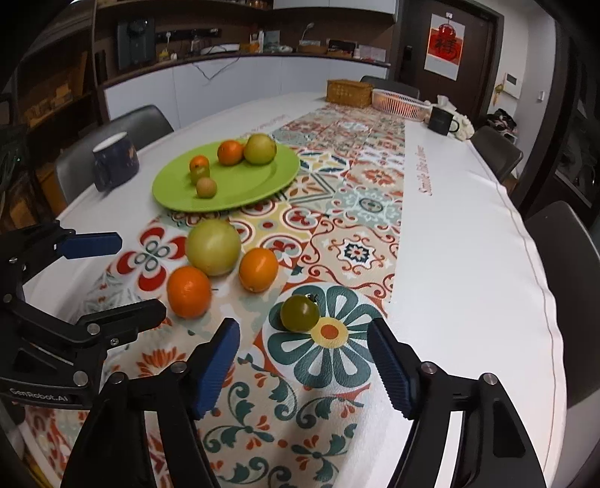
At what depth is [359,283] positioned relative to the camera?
202 mm

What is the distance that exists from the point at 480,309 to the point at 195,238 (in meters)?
0.283

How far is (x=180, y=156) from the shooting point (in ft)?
1.069

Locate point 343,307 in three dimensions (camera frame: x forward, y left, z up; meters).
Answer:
(0.186, -0.033, -0.040)

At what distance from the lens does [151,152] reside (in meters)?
0.404

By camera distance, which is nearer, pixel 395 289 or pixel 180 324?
pixel 180 324

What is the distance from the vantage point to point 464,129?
0.643 meters

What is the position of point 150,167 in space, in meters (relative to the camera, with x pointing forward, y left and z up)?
(0.352, 0.298, 0.178)

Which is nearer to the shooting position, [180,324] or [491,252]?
[180,324]

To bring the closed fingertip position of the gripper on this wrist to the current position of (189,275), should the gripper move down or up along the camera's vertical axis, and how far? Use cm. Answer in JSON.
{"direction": "up", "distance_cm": 2.4}

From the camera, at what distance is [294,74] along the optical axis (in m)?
1.514

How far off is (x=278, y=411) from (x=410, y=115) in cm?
96.6

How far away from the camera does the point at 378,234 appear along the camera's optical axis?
247mm

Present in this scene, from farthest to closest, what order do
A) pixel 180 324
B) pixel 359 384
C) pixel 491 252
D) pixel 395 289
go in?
pixel 491 252 → pixel 395 289 → pixel 180 324 → pixel 359 384

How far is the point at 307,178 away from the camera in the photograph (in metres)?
0.317

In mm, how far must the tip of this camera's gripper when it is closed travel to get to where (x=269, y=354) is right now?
50

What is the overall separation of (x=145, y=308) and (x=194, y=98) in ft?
4.350

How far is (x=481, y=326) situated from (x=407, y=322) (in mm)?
90

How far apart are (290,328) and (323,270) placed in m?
0.070

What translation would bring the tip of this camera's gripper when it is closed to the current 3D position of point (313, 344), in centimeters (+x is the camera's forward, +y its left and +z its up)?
(3.4, -0.6, -2.7)

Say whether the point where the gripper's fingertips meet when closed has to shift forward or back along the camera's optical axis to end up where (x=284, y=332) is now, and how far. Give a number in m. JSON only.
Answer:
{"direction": "forward", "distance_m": 0.040}

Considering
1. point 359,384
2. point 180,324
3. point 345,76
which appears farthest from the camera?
point 345,76

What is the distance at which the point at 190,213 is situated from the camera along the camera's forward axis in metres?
0.256

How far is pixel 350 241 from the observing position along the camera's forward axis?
23.7 centimetres

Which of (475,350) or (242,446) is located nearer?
(242,446)

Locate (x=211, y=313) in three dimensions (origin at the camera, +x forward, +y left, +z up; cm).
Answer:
(17.5, 7.5, -4.4)

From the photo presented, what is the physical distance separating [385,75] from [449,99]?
2.554 ft
